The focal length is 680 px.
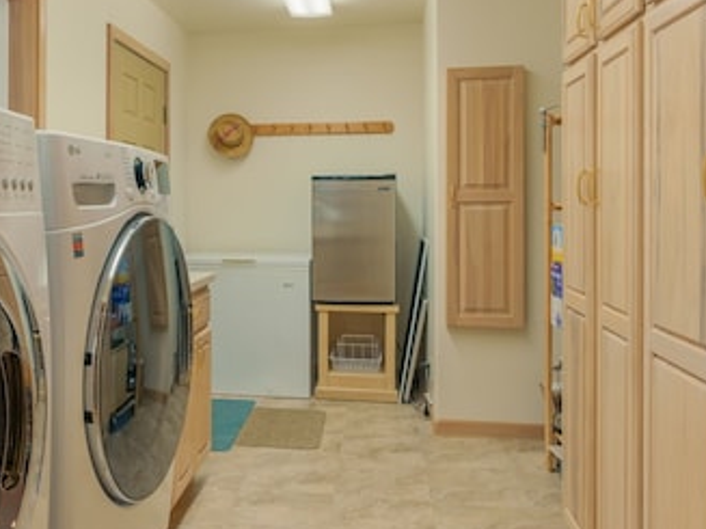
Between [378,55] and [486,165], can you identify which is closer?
[486,165]

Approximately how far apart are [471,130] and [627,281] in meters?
1.96

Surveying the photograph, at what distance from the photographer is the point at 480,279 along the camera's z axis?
12.3 feet

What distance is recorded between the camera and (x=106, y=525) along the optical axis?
3.85ft

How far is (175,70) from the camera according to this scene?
438 cm

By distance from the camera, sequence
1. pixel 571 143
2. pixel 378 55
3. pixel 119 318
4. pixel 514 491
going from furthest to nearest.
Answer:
pixel 378 55
pixel 514 491
pixel 571 143
pixel 119 318

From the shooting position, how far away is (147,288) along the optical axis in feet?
4.48

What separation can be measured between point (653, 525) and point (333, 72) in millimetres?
3643

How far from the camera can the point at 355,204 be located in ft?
14.4

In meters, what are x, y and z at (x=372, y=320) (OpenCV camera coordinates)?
(0.10, 0.37, 4.72)

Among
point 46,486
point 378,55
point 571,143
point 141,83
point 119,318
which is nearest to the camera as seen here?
point 46,486

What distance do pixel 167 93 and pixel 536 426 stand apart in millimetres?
2881

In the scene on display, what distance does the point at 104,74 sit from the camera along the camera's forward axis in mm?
3135

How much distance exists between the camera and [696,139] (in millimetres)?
1467

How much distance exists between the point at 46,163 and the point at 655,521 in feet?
5.14

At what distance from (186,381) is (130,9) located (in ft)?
8.62

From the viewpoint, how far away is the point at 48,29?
2542 millimetres

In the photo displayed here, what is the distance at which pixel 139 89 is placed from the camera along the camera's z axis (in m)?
3.67

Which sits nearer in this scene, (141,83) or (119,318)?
(119,318)

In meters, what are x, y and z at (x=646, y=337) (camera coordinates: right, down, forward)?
(0.69, 0.17, 1.79)

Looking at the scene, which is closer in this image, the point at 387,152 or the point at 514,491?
the point at 514,491

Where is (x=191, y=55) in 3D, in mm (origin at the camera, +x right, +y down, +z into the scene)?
(-1178, -1524, 4695)

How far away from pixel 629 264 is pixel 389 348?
8.64ft
